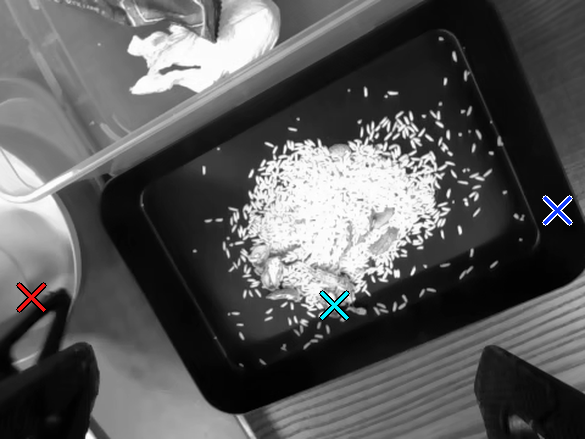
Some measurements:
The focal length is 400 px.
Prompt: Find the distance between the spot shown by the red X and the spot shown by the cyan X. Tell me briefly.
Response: Straight line: 23.8 centimeters.

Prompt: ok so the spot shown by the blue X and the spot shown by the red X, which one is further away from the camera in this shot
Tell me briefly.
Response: Probably the spot shown by the red X.

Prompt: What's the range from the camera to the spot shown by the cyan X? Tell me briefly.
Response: I'd estimate 29.2 centimeters.

